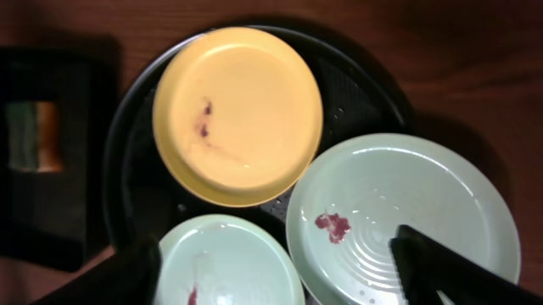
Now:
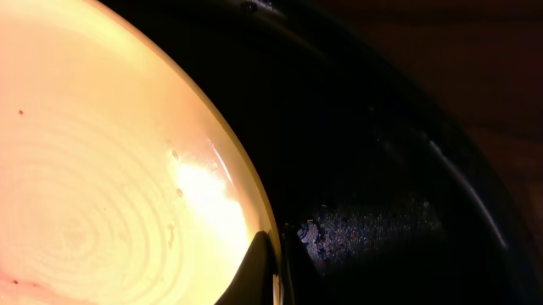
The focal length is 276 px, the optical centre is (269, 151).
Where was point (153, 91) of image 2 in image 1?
[286, 72]
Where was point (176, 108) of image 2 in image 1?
[292, 77]
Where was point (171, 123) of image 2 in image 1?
[290, 81]
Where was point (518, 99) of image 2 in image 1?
[398, 71]
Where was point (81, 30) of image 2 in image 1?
[268, 55]
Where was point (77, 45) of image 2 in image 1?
[266, 59]
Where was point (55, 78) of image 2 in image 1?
[256, 69]
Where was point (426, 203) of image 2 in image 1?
[373, 105]
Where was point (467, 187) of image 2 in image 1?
[386, 98]
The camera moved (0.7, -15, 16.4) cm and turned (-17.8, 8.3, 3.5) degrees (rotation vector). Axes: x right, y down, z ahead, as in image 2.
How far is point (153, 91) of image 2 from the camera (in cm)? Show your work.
In image 1: (286, 72)
Lens distortion: small
With the camera's turn undone = (286, 72) rotated by (17.8, -8.3, -3.5) degrees = (237, -34)
Shift in y = -34 - 91 = -125 px
Pixels from centre = -34 - 151 = -185 px
Depth = (focal length * move down - pixels from centre * move ahead) / shift = (276 * (-15) - (-185) * 16.4) / (-125) = (-4140 - (-3034)) / (-125) = -1106 / (-125) = 8.8 cm
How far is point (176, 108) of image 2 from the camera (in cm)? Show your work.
In image 1: (292, 77)
Lens distortion: small
With the camera's turn undone = (292, 77) rotated by (17.8, -8.3, -3.5) degrees = (244, -27)
Shift in y = -27 - 108 = -135 px
Pixels from centre = -27 - 151 = -178 px
Depth = (focal length * move down - pixels from centre * move ahead) / shift = (276 * (-15) - (-178) * 16.4) / (-135) = (-4140 - (-2919.2)) / (-135) = -1220.8 / (-135) = 9.0 cm
